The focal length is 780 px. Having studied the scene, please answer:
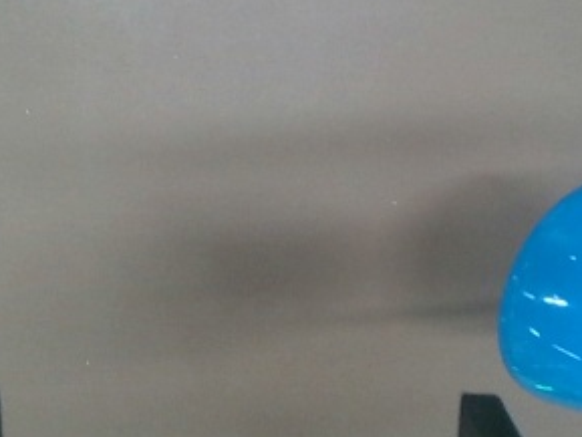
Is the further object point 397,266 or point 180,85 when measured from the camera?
point 397,266

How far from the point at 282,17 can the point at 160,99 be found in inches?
4.07

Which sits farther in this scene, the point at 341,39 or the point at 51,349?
the point at 51,349

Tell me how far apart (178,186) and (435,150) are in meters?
0.18

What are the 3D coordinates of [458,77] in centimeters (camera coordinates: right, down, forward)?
(11.7, -9.9, 53.9)

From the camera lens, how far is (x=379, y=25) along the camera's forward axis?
0.53 m

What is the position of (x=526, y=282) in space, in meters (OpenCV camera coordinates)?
(0.107, 0.029, 0.361)

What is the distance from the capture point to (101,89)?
1.763ft

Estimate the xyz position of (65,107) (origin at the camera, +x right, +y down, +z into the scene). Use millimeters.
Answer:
(-158, -78, 541)

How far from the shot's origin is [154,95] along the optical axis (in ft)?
1.77

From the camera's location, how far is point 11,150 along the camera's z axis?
0.55 metres

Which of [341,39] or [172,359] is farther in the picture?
[172,359]

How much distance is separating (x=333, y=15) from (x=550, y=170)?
0.19 m

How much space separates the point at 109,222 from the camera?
0.56 m

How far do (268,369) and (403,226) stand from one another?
0.483ft

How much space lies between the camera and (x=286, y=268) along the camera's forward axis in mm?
576

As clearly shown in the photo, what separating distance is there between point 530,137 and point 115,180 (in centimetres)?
29.7

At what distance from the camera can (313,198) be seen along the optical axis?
0.56m

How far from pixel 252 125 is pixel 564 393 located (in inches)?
10.91

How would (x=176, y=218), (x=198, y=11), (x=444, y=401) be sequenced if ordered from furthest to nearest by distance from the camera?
1. (x=444, y=401)
2. (x=176, y=218)
3. (x=198, y=11)

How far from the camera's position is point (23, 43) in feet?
1.73

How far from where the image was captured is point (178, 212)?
56.3cm

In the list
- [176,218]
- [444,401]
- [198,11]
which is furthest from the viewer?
[444,401]
